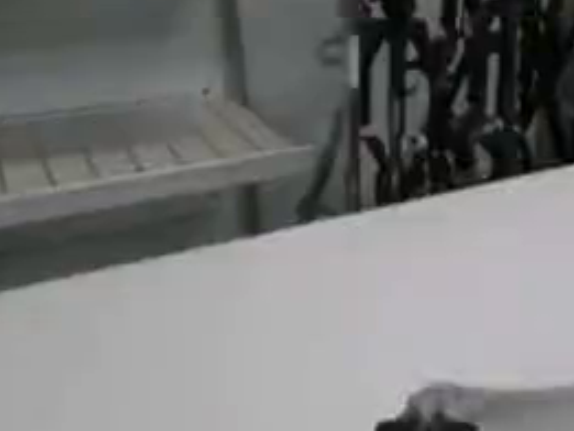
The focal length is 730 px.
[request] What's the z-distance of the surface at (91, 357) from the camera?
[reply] Somewhere near 0.5 m.
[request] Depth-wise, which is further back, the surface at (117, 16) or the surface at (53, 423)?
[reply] The more distant is the surface at (117, 16).
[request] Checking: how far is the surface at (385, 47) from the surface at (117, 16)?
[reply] Around 0.5 m.
